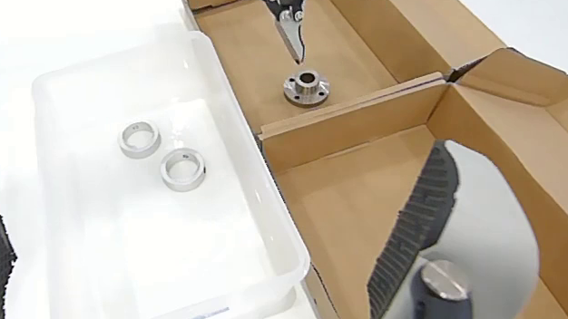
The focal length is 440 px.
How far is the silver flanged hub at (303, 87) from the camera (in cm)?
53.8
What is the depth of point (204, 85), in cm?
53.7
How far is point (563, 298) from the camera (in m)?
0.37
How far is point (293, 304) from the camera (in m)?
0.40
